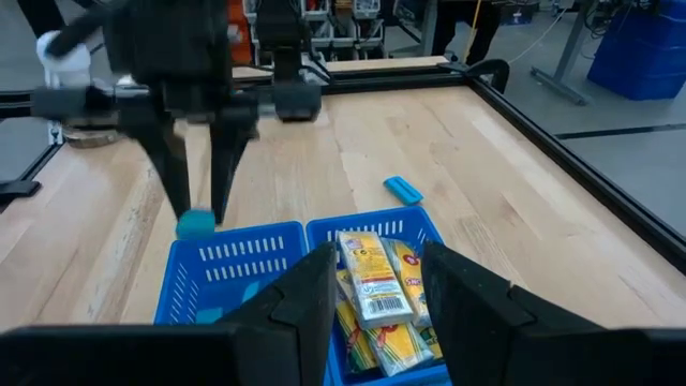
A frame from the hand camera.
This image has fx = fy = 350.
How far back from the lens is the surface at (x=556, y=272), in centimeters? 34.2 cm.
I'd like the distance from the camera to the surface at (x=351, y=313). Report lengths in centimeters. Close to 27.8 cm.
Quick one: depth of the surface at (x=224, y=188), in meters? Estimated at 0.245 m.
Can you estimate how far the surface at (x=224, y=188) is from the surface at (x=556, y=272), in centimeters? I'd say 32.3 cm.
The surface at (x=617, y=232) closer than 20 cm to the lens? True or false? false
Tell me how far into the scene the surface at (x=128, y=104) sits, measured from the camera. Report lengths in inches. Depth: 8.9 in.
